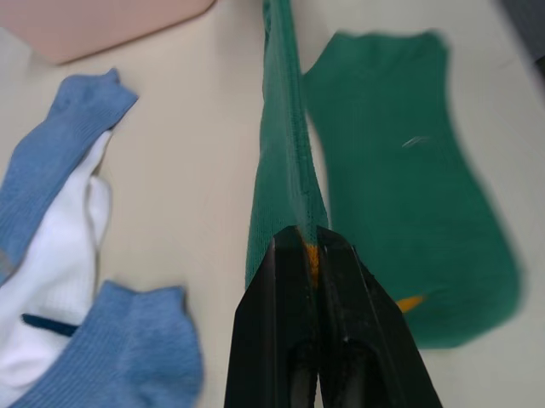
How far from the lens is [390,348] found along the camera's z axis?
0.058 metres

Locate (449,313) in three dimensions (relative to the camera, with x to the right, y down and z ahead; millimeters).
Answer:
(79, 49, 150)

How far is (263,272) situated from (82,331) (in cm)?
17.6

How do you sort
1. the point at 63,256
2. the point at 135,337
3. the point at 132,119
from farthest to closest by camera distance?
the point at 132,119
the point at 63,256
the point at 135,337

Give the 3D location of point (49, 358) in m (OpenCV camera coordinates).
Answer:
(-0.132, 0.091, 0.197)

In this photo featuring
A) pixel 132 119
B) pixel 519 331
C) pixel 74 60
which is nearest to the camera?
pixel 519 331

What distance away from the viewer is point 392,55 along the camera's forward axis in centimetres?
22.0

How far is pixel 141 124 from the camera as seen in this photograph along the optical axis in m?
0.279

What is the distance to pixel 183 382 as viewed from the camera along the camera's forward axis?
17.0 centimetres

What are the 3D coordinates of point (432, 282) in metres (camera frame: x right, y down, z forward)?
(0.075, 0.037, 0.158)

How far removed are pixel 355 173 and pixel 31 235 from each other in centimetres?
23.9

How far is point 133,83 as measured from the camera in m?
0.309

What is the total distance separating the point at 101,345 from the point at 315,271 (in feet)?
0.550

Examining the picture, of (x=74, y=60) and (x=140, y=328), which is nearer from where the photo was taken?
(x=140, y=328)

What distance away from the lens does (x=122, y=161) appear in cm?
26.7

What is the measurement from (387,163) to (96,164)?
0.224m

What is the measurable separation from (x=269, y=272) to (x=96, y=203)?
223 millimetres

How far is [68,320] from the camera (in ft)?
0.682

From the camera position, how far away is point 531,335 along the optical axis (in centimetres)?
13.8

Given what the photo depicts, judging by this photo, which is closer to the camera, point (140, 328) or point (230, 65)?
point (140, 328)

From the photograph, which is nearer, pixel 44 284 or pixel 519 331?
pixel 519 331

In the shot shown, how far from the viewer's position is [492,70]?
0.653 ft

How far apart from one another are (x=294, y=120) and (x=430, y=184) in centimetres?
10.4
